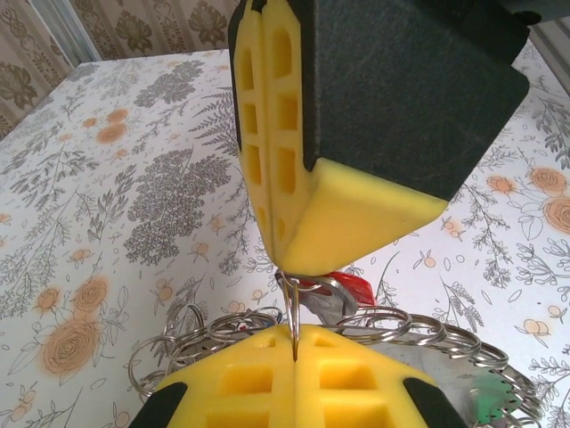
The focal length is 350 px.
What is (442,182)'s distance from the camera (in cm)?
7.4

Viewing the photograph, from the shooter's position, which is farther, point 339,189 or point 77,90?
point 77,90

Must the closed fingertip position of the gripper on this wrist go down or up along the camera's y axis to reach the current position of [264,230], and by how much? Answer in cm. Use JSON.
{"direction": "up", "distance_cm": 3.0}

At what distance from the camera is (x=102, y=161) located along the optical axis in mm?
410

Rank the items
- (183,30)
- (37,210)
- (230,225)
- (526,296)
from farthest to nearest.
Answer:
1. (183,30)
2. (37,210)
3. (230,225)
4. (526,296)

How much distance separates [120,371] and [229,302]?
8.8 centimetres

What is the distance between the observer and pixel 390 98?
0.207ft

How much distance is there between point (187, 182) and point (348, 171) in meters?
0.32

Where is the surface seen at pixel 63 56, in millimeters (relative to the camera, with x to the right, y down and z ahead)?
(-408, -287, 625)

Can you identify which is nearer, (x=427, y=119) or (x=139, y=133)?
(x=427, y=119)

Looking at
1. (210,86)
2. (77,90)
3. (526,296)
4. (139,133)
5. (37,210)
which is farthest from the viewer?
(77,90)

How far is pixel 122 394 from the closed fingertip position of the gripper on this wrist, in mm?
200

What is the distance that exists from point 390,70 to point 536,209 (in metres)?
0.28

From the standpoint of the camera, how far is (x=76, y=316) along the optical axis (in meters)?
0.28

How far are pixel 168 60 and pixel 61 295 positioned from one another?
1.387 ft

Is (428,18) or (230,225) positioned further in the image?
(230,225)

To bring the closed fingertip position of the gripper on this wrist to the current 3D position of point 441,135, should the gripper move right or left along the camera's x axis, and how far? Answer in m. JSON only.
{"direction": "right", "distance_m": 0.029}

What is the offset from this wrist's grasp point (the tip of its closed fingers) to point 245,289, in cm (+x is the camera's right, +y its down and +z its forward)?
(-3.5, 2.4, 17.8)

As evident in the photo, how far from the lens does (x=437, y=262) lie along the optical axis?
0.26 meters

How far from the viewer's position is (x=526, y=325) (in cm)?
22.2

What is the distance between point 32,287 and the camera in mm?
303

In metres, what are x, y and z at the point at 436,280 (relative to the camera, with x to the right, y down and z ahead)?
(0.109, 0.048, 0.252)

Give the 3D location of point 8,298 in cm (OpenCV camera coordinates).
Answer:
(-24.4, 7.3, 29.9)

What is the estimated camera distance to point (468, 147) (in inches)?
2.91

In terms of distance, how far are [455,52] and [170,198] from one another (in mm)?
323

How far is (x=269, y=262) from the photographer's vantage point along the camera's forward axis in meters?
0.28

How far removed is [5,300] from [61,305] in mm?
58
